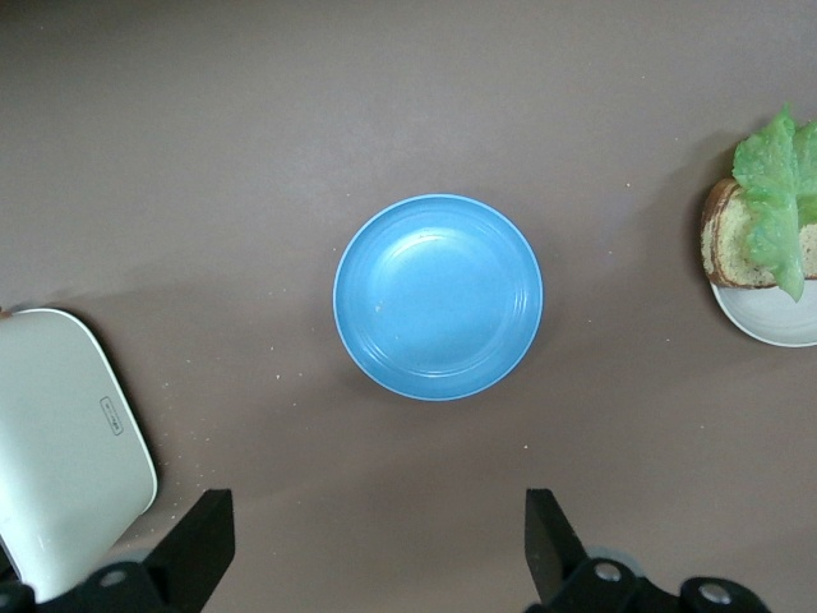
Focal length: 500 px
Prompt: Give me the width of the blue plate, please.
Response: About 19.8 centimetres, judging by the image.

